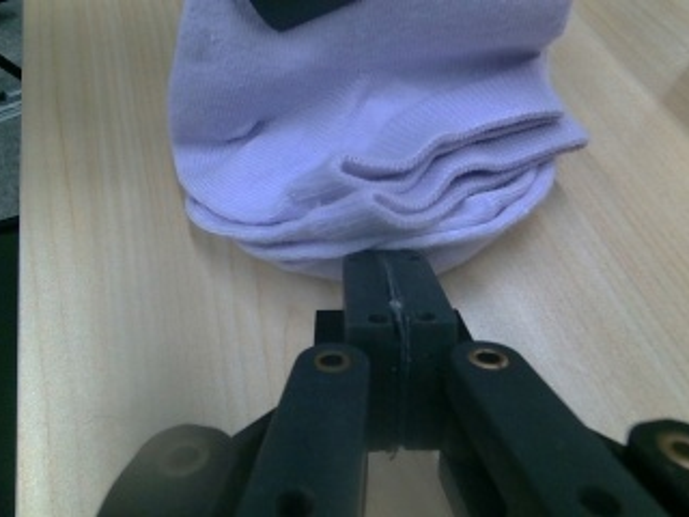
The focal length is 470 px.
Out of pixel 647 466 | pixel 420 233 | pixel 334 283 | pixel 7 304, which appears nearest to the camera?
pixel 647 466

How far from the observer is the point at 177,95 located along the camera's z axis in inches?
4.48

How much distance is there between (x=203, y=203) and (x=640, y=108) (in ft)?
0.415

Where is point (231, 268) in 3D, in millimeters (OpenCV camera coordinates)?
(-30, 3, 124)

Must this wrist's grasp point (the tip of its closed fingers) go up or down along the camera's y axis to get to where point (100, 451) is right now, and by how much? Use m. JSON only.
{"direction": "down", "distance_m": 0.036}

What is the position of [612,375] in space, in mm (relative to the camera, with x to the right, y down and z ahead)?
(59, 26, 103)

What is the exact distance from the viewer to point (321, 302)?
0.117 meters

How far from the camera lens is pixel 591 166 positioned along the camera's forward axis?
128 mm

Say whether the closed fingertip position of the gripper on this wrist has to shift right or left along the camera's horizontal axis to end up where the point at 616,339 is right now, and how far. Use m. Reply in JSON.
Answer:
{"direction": "right", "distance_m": 0.054}

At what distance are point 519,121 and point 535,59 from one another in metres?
0.021

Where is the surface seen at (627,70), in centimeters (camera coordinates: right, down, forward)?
(8.7, -5.8, 14.3)

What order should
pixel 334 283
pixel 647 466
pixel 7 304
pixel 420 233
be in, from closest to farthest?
pixel 647 466 → pixel 420 233 → pixel 334 283 → pixel 7 304

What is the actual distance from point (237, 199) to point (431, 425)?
0.071 metres

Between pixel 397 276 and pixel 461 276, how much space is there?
0.038m

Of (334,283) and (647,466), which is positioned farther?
(334,283)

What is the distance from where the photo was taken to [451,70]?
116 mm

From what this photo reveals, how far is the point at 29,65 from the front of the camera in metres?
0.171

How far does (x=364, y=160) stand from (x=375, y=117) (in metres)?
0.019

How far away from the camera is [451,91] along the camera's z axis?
116mm

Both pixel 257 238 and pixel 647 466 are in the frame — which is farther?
pixel 257 238

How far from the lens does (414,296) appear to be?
78 mm

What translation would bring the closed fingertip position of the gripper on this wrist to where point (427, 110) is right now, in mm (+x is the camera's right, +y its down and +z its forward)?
(12, -44, 0)

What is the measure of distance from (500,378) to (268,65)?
3.39 inches

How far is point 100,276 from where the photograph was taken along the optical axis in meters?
0.126

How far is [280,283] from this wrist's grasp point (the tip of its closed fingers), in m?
0.026

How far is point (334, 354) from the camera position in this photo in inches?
2.73

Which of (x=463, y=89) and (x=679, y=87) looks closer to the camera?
(x=463, y=89)
